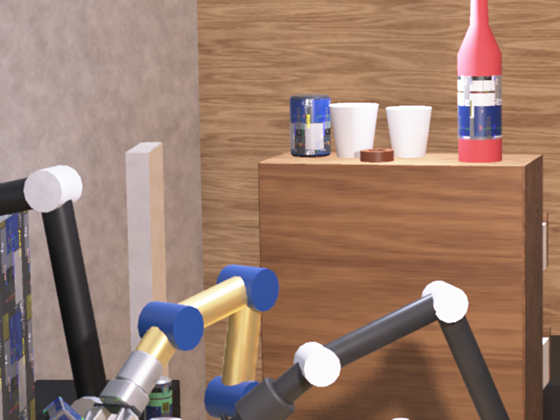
the can at (310, 125) major axis length: 0.11 meters.
the can at (310, 125) z-depth: 3.50 meters.
the cup at (353, 128) width across: 0.07 meters.
estimated width of the can at (310, 125): 0.07 meters.
line length the cup at (353, 128) to the can at (310, 125): 0.08 meters.
